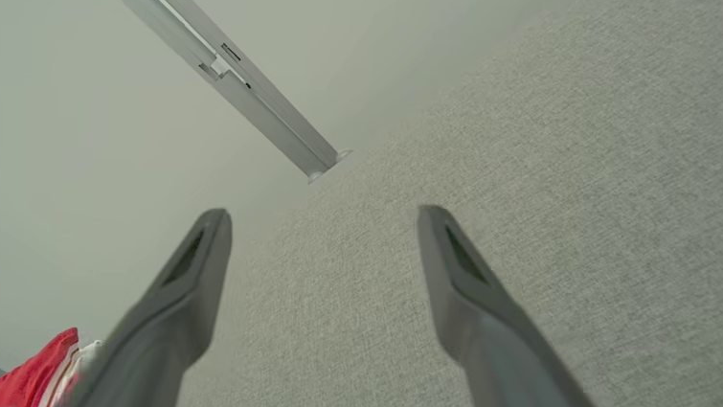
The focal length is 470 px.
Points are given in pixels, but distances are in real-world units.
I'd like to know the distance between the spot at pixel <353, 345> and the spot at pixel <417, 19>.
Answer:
approx 54.6 cm
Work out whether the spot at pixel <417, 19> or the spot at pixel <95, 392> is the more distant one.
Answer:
That's the spot at pixel <417, 19>.
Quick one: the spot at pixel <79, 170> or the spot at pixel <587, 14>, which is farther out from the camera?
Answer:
The spot at pixel <79, 170>, by depth.
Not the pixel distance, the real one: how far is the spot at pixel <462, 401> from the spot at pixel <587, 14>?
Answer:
29.4 cm or so.
